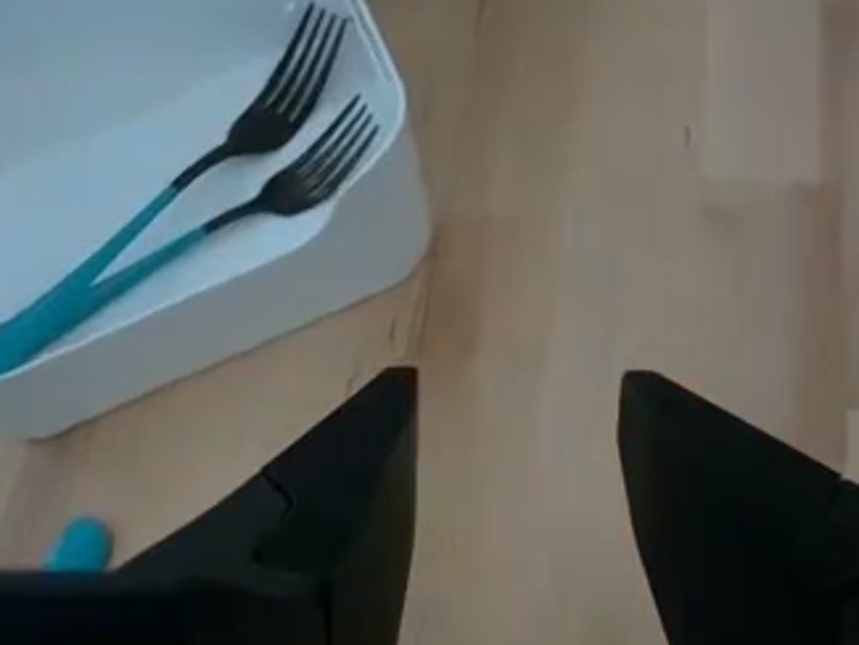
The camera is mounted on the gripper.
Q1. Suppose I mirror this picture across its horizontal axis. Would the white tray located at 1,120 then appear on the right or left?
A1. Left.

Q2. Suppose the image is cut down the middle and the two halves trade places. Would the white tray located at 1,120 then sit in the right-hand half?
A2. Yes.

